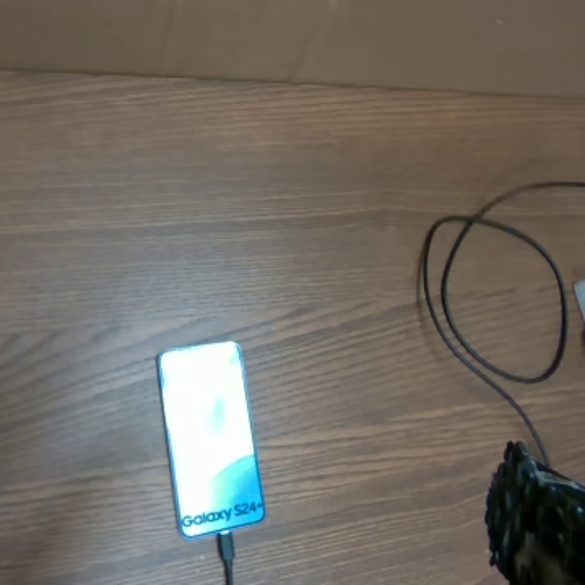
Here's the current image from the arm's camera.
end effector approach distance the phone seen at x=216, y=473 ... 0.273 metres
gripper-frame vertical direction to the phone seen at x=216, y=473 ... Down
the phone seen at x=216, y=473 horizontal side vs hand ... Left
